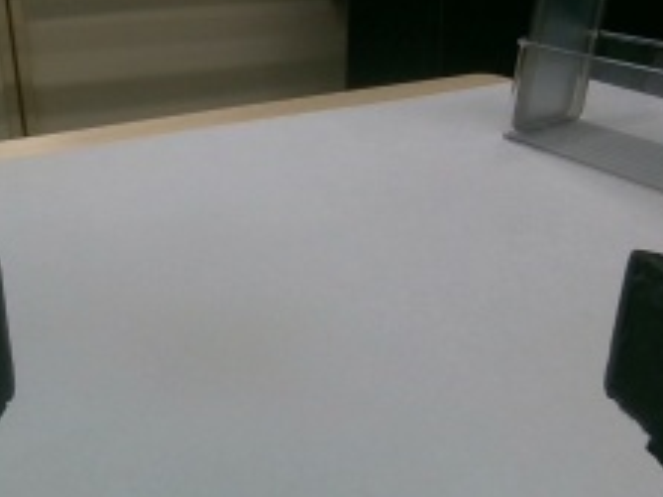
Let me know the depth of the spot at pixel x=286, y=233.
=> Roughly 345 millimetres.
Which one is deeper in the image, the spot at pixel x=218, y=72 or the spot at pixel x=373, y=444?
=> It's the spot at pixel x=218, y=72.
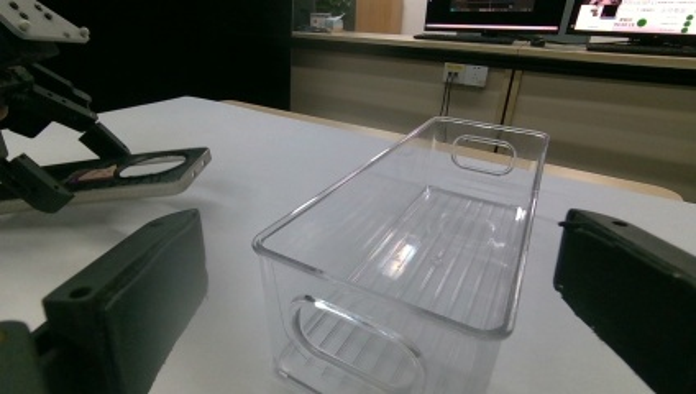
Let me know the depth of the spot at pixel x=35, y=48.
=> Roughly 238 millimetres.
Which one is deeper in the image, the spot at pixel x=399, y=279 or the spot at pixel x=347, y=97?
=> It's the spot at pixel x=347, y=97.
